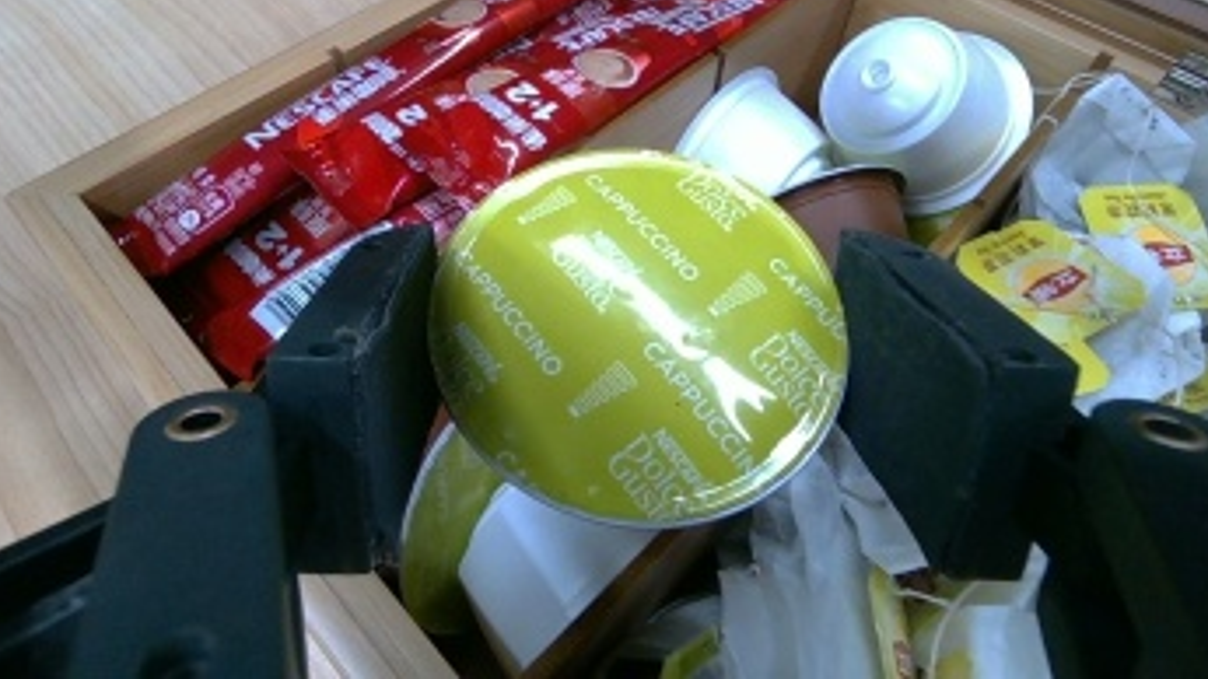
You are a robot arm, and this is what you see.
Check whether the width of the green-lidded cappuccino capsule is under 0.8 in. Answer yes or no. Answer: no
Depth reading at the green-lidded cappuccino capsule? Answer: around 3.1 in
